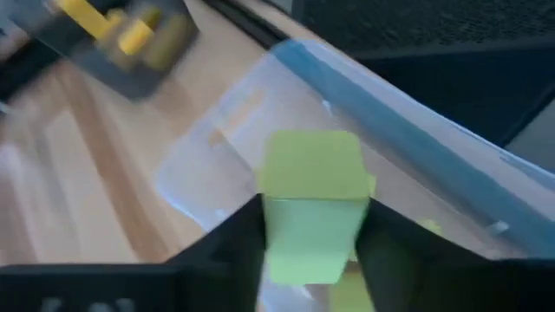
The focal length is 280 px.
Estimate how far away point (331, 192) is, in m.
0.081
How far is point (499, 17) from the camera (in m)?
0.515
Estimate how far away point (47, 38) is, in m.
0.365
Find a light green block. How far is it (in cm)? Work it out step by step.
Position in the image: (313, 205)
Edge pixels: (264, 207), (368, 207)
Size in the image = 368 - 264 = 104 px
True size ≈ 3.1 cm
Distance from the camera = focal length · true size / size in the image = 280 · 3.1 / 104 = 8.3 cm
